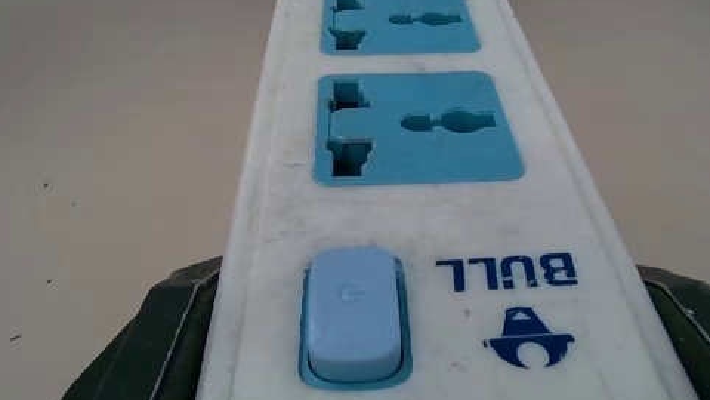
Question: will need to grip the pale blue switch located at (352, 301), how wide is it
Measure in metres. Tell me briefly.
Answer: Best guess: 0.011m.

